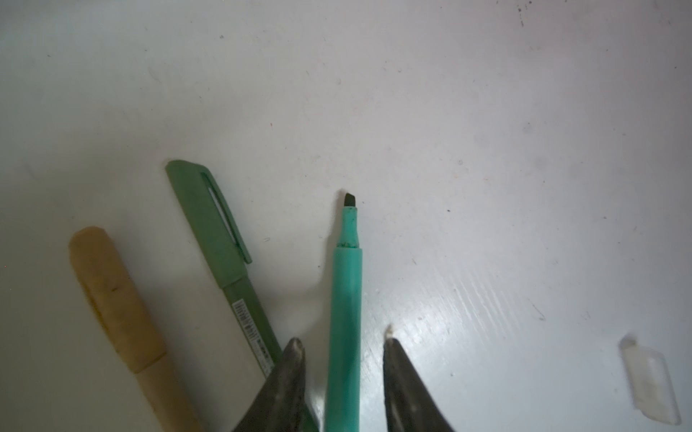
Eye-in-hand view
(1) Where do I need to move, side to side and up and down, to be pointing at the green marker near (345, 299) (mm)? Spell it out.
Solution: Left by zero millimetres, then up by four millimetres
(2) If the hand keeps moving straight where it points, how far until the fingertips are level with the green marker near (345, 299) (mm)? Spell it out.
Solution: Twenty-one millimetres
